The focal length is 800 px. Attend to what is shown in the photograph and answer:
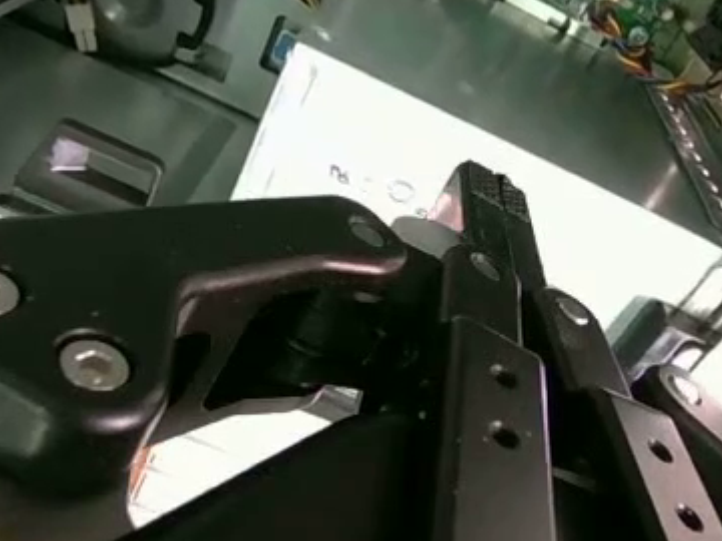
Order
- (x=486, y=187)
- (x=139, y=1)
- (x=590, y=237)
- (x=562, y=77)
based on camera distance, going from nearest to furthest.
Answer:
(x=486, y=187)
(x=590, y=237)
(x=562, y=77)
(x=139, y=1)

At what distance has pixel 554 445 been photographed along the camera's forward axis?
0.342ft

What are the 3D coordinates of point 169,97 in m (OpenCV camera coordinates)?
(-0.083, -0.076, 0.357)

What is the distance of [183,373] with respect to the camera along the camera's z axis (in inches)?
3.77

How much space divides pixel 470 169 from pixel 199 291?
0.083 m

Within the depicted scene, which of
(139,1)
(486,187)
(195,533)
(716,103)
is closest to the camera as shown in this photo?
(195,533)

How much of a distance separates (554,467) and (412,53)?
0.505 feet

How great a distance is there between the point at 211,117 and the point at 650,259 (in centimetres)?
21.4

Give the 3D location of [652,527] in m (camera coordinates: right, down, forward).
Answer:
(0.030, 0.026, 0.079)

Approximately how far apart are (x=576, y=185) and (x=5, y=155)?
183 mm

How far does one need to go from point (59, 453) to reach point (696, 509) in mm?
65

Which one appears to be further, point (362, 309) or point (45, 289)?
point (362, 309)

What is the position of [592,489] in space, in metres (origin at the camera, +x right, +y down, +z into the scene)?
(0.028, 0.026, 0.093)

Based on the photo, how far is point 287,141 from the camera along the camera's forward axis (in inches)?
8.34

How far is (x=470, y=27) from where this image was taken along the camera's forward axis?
273mm

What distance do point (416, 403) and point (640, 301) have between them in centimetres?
14.5

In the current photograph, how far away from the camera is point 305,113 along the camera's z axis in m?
0.207

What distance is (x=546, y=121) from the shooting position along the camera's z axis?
230 mm

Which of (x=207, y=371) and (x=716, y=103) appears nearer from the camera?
(x=207, y=371)

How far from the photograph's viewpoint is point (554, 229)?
8.51 inches

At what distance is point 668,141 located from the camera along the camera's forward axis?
0.889ft

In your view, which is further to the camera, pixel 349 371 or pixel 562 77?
pixel 562 77

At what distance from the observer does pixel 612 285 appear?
0.223 meters
